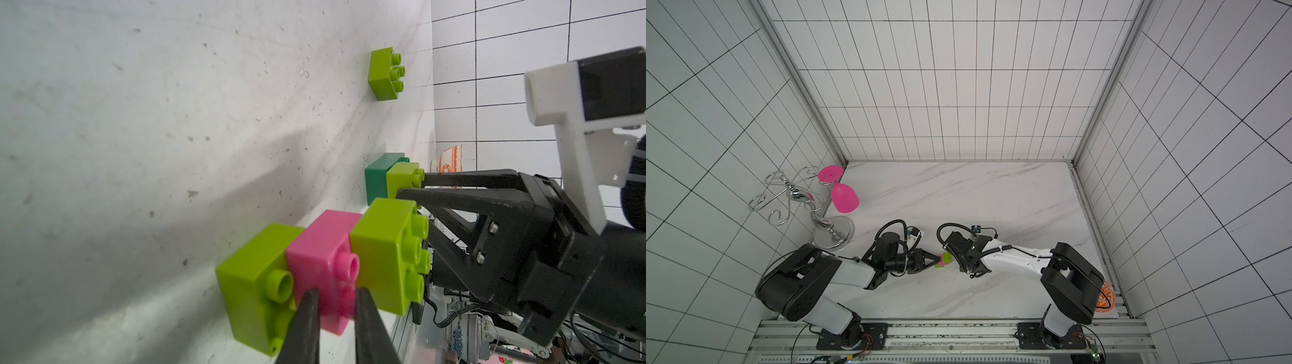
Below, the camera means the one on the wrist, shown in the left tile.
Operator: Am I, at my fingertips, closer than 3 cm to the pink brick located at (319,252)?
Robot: Yes
